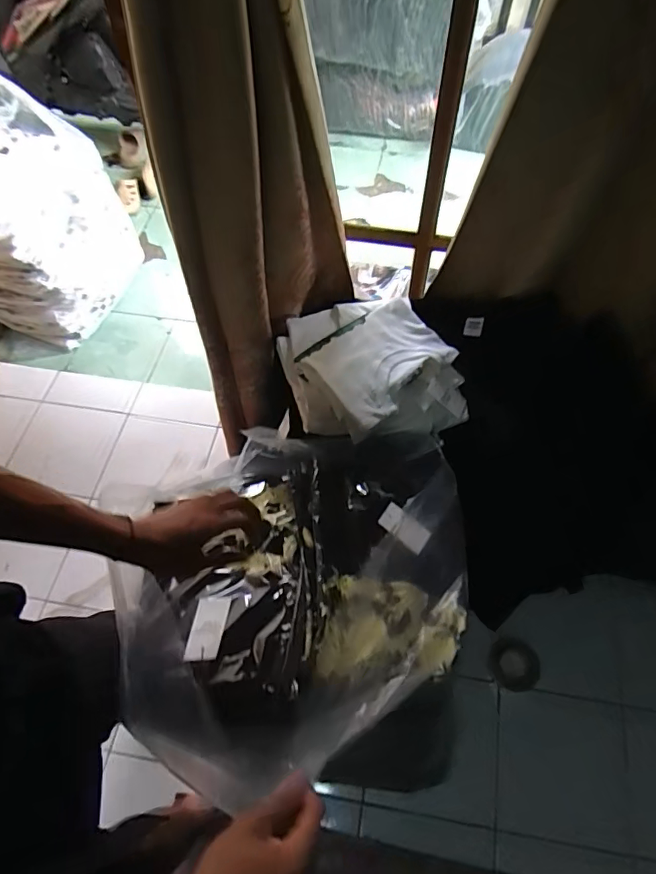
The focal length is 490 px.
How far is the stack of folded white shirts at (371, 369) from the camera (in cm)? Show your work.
Opposite edges: (284, 374), (460, 375)
Actual size: about 31.1 cm
Size in pixels = sqrt((460 - 284)^2 + (375 - 374)^2) = 176 px
Depth = focal length * actual size / size in pixels = 490 * 31.1 / 176 = 86.6 cm
